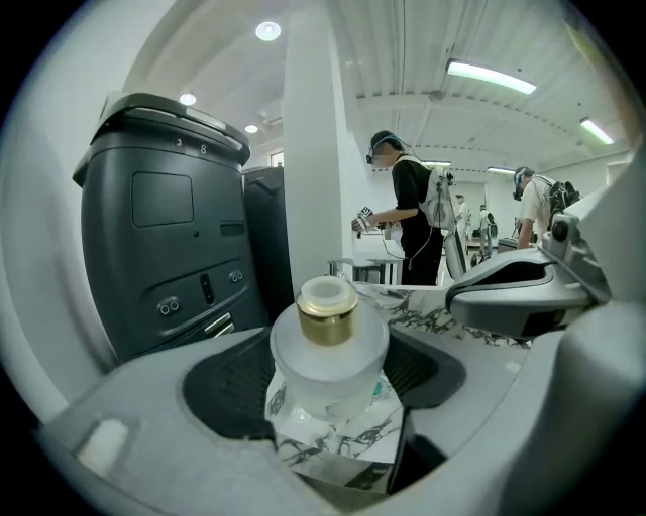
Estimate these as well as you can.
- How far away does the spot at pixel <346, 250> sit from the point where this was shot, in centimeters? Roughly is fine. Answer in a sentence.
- In camera coordinates, the spot at pixel <346, 250> has a depth of 63 cm.
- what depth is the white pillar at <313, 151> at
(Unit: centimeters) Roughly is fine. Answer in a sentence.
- Along the camera's viewing axis, the white pillar at <313, 151> is 52 cm out.
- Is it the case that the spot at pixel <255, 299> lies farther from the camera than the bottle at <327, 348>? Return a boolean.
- True
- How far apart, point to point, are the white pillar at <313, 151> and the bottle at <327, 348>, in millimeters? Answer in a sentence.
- The real-world distance between the white pillar at <313, 151> and the bottle at <327, 348> is approximately 636 mm.
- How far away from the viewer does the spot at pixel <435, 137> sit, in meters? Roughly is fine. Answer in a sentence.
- From the viewpoint of this photo, the spot at pixel <435, 137> is 2.41 m away.
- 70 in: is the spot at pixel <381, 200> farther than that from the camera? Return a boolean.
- True
